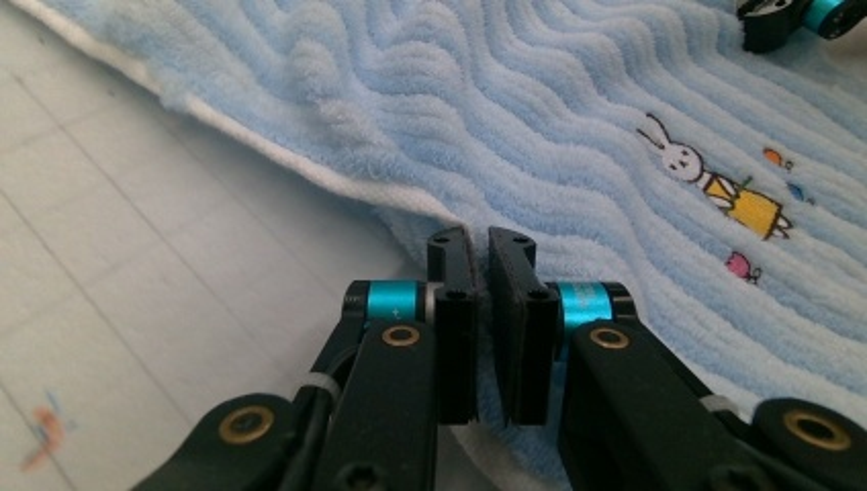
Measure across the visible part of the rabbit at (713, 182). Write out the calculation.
Physical size ≈ 6.1 cm
Endpoints: (637, 129), (788, 234)
Size in the image = √((788 - 637)² + (234 - 129)²) = 184 px
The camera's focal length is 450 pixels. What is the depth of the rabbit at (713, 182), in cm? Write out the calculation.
Depth = focal length × physical size / size in the image = 450 × 6.1 / 184 = 14.9 cm
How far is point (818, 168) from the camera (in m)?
0.167
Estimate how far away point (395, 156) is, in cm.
10.5
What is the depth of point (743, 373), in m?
0.105
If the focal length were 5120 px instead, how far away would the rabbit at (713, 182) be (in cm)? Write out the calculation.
Depth = focal length × physical size / size in the image = 5120 × 6.1 / 184 = 169.7 cm
